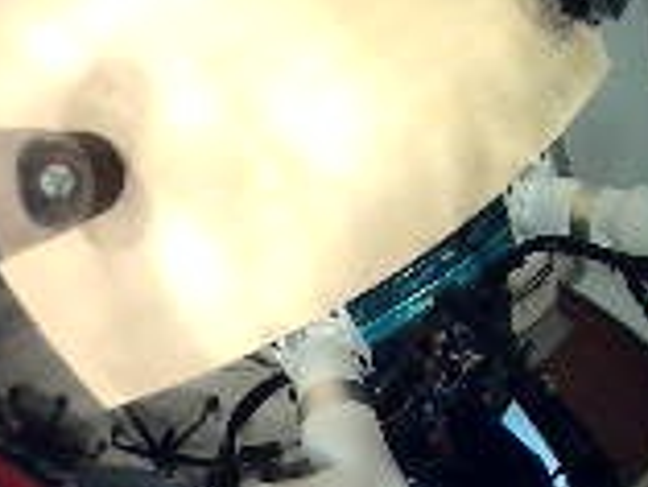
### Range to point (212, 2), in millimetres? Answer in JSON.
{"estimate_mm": 299}

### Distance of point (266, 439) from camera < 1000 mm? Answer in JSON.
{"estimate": false}

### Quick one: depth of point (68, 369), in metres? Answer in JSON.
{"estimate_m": 1.131}

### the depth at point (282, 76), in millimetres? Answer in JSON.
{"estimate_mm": 349}

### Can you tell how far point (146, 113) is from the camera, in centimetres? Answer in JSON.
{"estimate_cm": 31.7}

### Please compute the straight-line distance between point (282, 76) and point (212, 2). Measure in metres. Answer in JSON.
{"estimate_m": 0.132}

